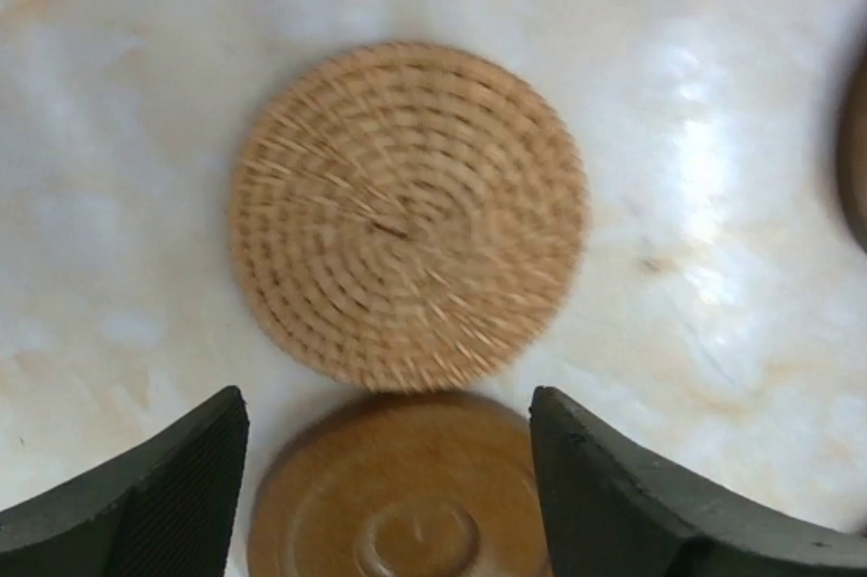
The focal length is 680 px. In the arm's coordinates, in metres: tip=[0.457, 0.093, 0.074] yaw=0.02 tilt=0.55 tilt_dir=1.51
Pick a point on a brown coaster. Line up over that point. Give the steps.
Brown coaster: at (404, 529)
Spot straight below the gripper: (381, 334)
Gap right in the image ≈ 0.008 m
Gap up in the image ≈ -0.068 m
Image right, in the arm's axes = (cos(yaw), sin(yaw)) = (cos(0.02), sin(0.02)) = (1.000, 0.020)
Image up, in the arm's axes = (-sin(yaw), cos(yaw)) = (-0.020, 1.000)
Move = gap right × image right + gap up × image up = 0.008 × (1.000, 0.020) + (-0.068) × (-0.020, 1.000) = (0.009, -0.068) m
Goal = tip + move = (0.457, 0.093) + (0.009, -0.068) = (0.466, 0.025) m
Distance to move = √(0.009² + (-0.068)²) = 0.069 m
Lined up before the move (within 0.02 m)? 0.069 ≥ 0.02, so no
